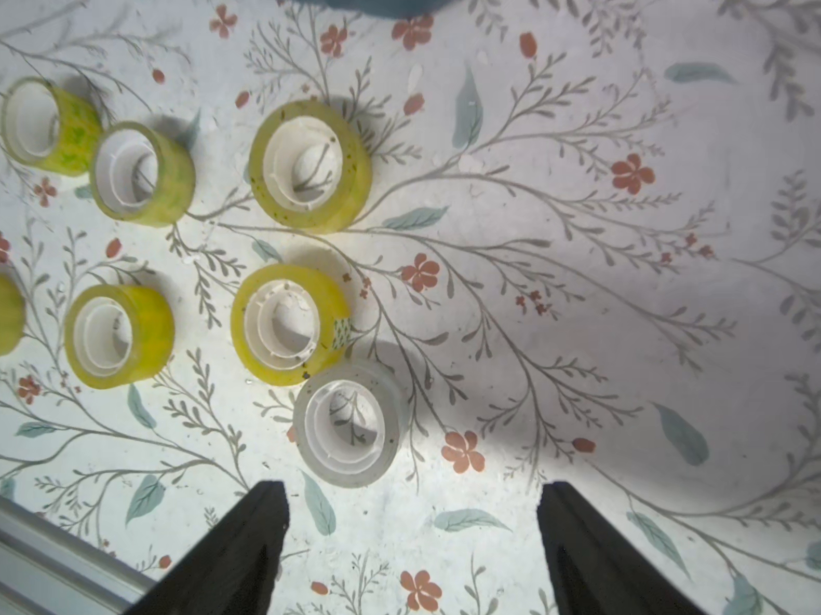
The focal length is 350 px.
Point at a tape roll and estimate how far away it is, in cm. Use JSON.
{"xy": [310, 161], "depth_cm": 16.1}
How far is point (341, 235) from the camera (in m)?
0.16
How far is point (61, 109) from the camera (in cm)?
16.7
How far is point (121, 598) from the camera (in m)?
0.19
